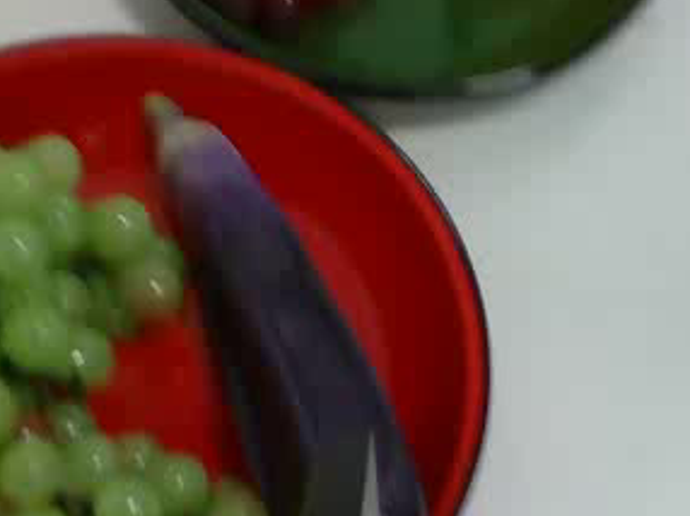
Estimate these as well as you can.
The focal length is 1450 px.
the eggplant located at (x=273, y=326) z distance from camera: 464 millimetres
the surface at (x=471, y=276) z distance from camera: 482 millimetres
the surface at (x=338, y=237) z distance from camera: 519 millimetres
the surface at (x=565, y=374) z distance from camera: 507 millimetres
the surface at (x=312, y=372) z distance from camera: 455 millimetres
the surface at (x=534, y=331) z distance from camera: 515 millimetres
